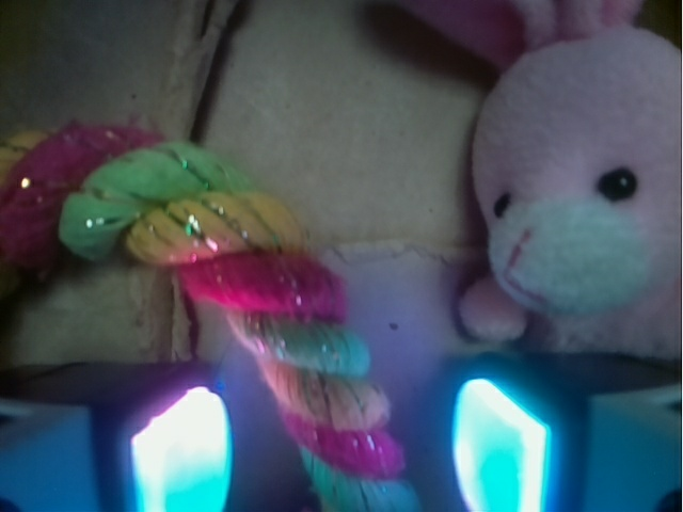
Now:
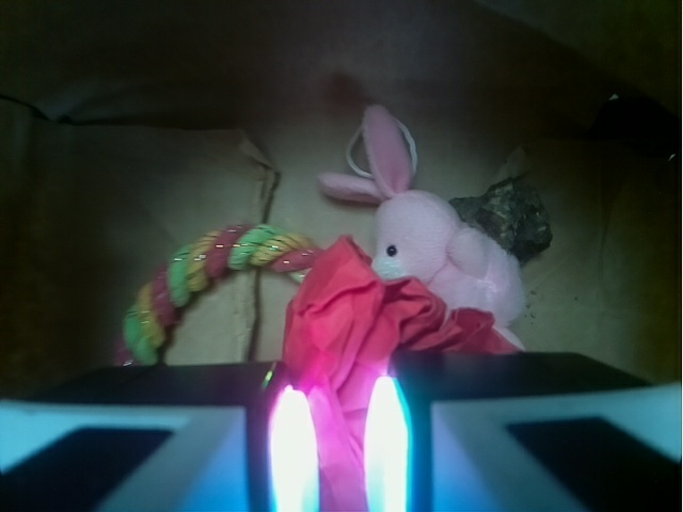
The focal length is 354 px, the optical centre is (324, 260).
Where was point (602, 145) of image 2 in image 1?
out of view
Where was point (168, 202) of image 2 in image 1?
out of view
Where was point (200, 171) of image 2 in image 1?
out of view
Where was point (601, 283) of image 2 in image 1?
out of view
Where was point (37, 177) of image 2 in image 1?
out of view
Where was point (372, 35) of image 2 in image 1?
out of view
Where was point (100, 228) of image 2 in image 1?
out of view
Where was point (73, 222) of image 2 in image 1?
out of view
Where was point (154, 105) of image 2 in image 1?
out of view
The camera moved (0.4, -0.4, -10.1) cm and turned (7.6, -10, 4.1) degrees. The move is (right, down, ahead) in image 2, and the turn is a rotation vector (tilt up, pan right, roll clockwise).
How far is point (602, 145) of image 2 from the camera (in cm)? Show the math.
Match in image 1: out of view, so can't triangulate
Depth by eye ≈ 15.0 cm
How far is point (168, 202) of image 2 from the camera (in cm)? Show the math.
Match in image 1: out of view, so can't triangulate
Depth by eye ≈ 16.3 cm
